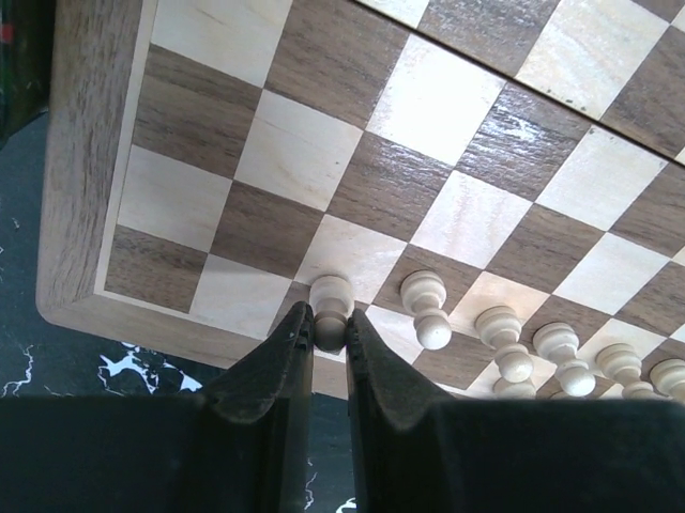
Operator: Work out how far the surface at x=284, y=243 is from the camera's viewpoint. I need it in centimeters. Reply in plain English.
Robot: The surface at x=284, y=243 sits 15.5 centimeters from the camera.
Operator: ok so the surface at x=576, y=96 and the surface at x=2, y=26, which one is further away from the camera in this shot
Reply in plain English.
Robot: Looking at the surface at x=576, y=96 and the surface at x=2, y=26, the one further back is the surface at x=576, y=96.
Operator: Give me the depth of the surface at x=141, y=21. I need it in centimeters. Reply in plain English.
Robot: The surface at x=141, y=21 has a depth from the camera of 11.5 centimeters.
